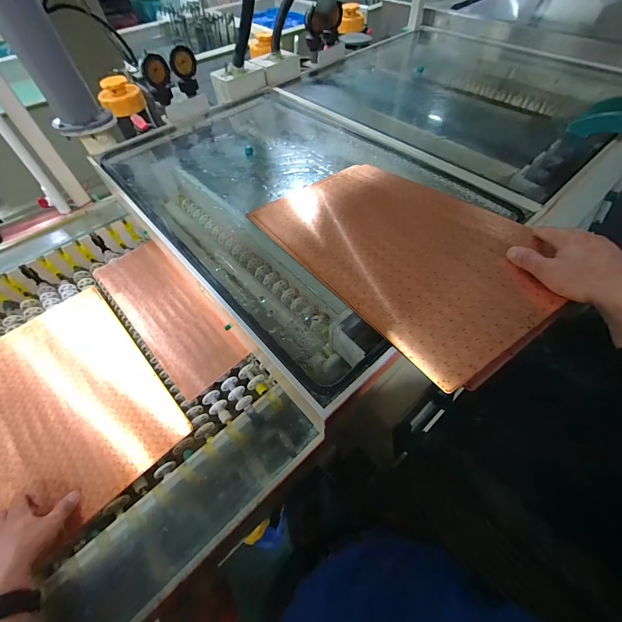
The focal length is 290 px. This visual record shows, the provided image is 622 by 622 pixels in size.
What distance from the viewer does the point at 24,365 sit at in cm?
64.9

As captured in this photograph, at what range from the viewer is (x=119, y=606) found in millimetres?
400

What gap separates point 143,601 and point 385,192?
0.781 m

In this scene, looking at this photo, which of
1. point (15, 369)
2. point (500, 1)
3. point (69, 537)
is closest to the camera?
point (69, 537)

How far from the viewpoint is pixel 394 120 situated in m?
0.878

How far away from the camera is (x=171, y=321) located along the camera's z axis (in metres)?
0.709

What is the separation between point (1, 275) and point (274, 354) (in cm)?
81.4

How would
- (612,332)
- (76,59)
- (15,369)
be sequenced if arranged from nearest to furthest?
(612,332)
(15,369)
(76,59)

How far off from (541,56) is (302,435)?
5.652 ft

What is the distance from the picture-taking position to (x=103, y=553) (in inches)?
16.55

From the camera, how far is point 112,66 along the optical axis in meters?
1.584

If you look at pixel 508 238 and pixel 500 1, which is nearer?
pixel 508 238

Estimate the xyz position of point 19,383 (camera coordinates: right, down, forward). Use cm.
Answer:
(-62.8, 15.6, 62.5)

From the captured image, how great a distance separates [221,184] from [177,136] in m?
0.290

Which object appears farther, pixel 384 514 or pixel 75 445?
pixel 384 514

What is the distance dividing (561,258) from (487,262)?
0.081m

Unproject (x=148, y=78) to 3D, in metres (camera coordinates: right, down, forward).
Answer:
(-0.472, -0.676, 0.844)

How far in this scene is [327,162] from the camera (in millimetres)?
763

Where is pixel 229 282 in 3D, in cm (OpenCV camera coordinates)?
(-20.3, -7.1, 72.0)

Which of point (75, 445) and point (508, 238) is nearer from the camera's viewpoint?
point (508, 238)

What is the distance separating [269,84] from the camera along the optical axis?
1029mm

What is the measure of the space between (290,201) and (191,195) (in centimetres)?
44.8

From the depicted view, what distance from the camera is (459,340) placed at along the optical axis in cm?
35.0
